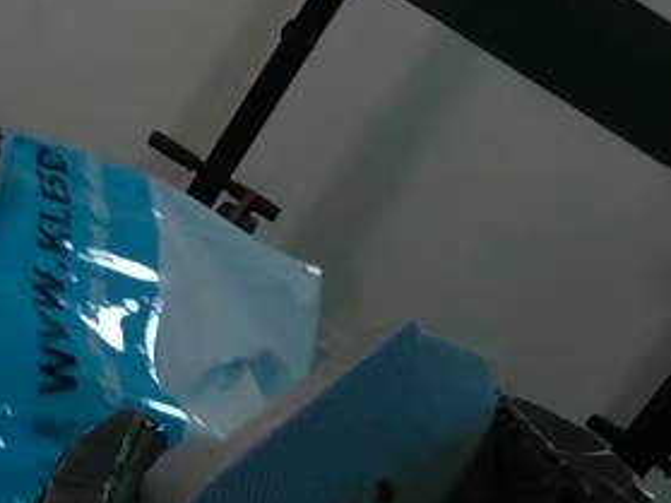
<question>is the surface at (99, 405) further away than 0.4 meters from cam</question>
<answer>nope</answer>
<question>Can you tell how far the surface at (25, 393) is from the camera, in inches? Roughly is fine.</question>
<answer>Roughly 9 inches from the viewpoint.</answer>
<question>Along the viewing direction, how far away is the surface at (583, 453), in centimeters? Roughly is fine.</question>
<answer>The camera is 9 centimeters from the surface at (583, 453).</answer>
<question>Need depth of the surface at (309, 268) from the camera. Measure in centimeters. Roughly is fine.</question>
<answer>Estimated at 37 centimeters.</answer>
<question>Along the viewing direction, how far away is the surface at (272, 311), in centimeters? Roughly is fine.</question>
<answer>The surface at (272, 311) sits about 32 centimeters away.</answer>
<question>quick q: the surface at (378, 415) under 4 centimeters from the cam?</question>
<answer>nope</answer>
